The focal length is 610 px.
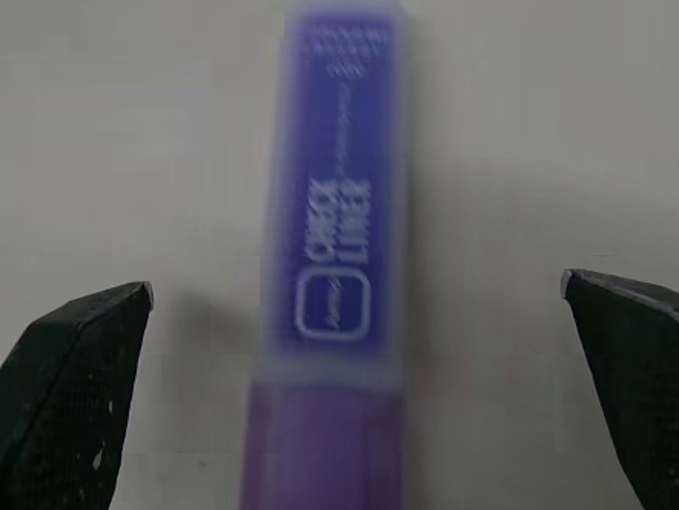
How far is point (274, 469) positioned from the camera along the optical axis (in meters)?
0.09

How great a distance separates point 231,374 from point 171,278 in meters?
0.02

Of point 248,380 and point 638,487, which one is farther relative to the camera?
point 248,380

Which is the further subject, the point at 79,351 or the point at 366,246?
the point at 366,246

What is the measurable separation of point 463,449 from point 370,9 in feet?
0.27

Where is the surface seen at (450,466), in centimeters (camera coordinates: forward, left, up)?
(11.0, -1.9, -3.7)

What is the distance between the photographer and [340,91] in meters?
0.11

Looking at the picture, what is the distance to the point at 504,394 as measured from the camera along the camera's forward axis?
111mm

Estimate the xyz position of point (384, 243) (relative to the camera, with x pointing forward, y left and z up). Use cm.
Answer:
(10.3, -0.7, 0.2)

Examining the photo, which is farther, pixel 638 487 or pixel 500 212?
pixel 500 212

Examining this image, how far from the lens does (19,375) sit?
0.212 ft

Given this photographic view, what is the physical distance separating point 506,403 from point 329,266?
0.134 ft

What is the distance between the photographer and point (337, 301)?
0.327ft

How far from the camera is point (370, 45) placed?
11.3cm

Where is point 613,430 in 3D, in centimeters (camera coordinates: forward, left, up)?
(9.0, -3.9, -2.5)

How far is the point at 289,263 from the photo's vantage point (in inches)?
3.98

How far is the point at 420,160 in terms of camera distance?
0.13 m

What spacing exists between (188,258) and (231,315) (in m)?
0.01

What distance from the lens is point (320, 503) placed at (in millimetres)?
93

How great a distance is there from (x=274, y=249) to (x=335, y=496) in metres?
0.04
